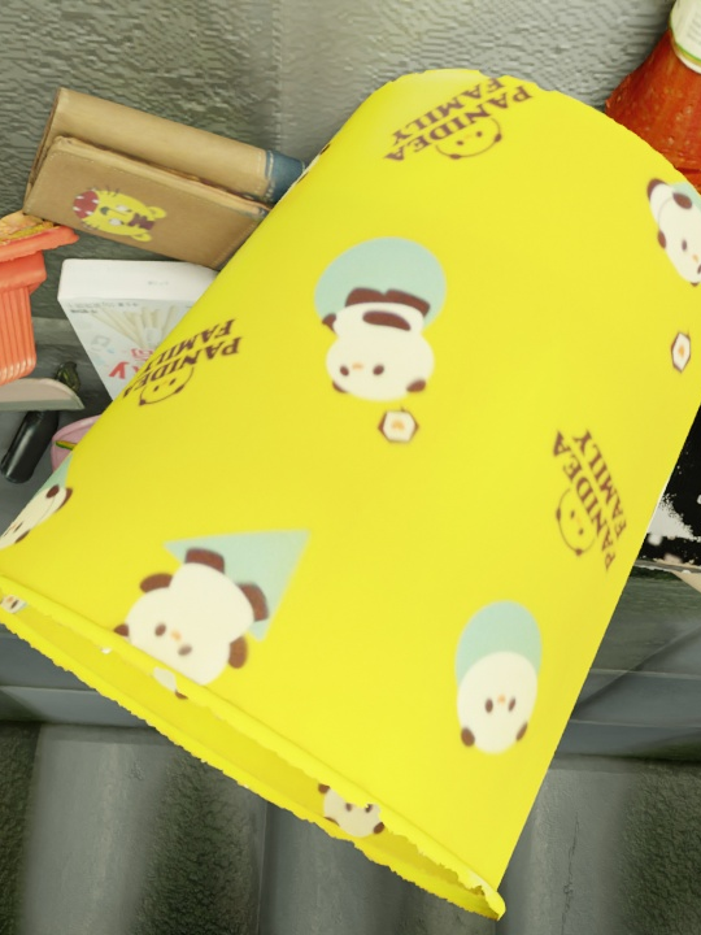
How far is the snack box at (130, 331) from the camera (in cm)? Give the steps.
Opposite edges: (58, 281), (214, 279)
True size ≈ 9.1 cm
Apparent size = sqrt((214 - 58)^2 + (281 - 279)^2) = 156 px
Focal length ≈ 1190 px
Distance from the camera = focal length * true size / apparent size = 1190 * 9.1 / 156 = 69.4 cm
